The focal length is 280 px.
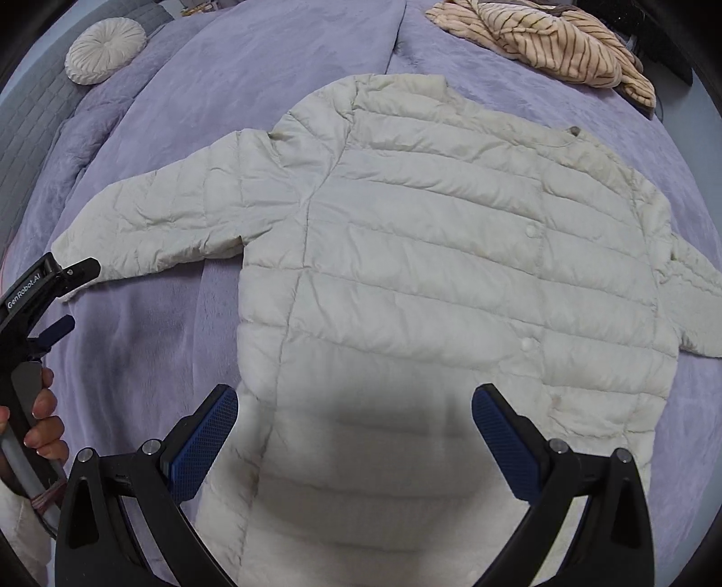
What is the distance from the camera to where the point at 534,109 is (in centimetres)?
23.3

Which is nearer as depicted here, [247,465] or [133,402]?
[247,465]

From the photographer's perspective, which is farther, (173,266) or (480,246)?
(173,266)

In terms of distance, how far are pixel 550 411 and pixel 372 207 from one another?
206 millimetres

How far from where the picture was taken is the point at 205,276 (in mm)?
221

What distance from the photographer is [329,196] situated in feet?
0.647

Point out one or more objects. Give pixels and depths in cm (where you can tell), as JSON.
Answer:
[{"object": "grey quilted headboard", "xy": [32, 127]}, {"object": "round white cushion", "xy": [106, 48]}, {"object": "cream puffer jacket", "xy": [451, 253], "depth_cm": 18.2}, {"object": "striped tan garment", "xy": [555, 45]}]

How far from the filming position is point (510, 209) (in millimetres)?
187

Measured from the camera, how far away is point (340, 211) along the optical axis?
0.629 ft

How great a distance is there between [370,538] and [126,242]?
335mm

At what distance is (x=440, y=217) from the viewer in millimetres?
189

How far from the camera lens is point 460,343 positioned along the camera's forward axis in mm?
165

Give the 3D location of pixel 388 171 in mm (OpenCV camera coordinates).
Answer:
(27, -109, 201)

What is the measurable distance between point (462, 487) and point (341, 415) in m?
0.093

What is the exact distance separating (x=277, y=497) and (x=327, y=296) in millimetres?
127

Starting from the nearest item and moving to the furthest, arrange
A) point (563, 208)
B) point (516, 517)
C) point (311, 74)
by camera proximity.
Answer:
point (516, 517) < point (563, 208) < point (311, 74)

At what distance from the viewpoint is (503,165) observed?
0.627 feet

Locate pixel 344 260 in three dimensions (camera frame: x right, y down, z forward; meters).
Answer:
(-0.006, -0.032, 0.179)
